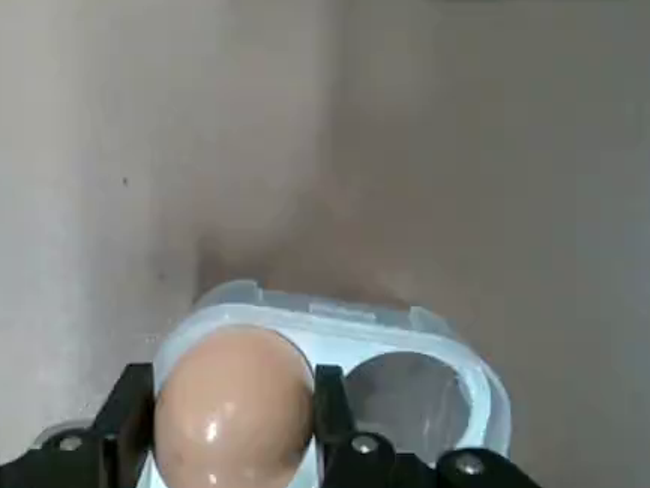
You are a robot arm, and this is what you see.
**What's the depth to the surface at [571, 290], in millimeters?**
205mm

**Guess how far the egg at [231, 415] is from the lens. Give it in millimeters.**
133mm

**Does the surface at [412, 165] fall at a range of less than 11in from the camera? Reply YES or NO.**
YES

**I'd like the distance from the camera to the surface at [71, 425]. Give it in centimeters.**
19.6cm

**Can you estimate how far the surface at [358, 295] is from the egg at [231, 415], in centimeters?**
7.9cm

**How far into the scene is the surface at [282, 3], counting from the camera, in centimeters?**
18.0cm

